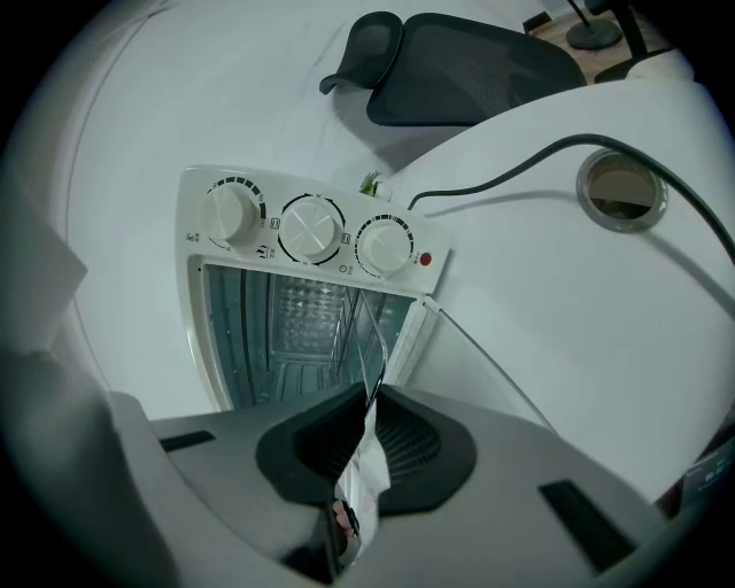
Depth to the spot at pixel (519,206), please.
11.1 centimeters

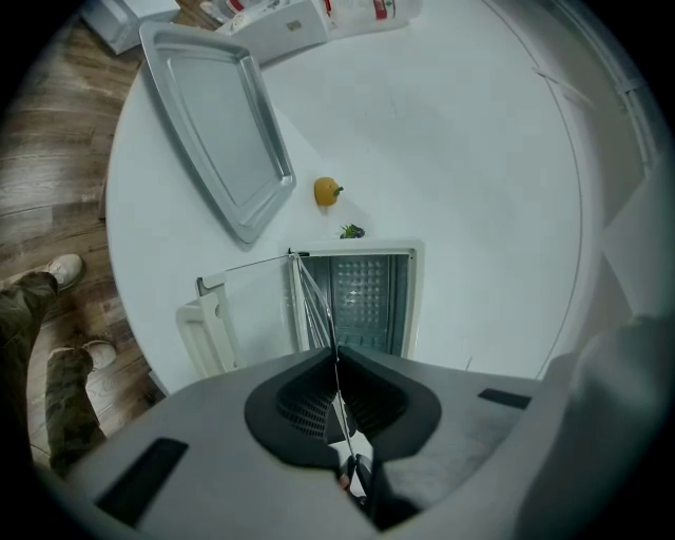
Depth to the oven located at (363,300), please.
55.3 centimeters

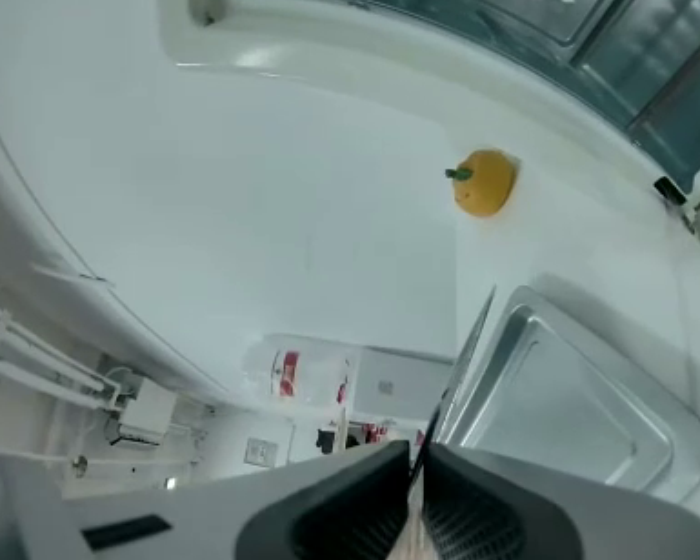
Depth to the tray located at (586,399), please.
13.7 centimeters

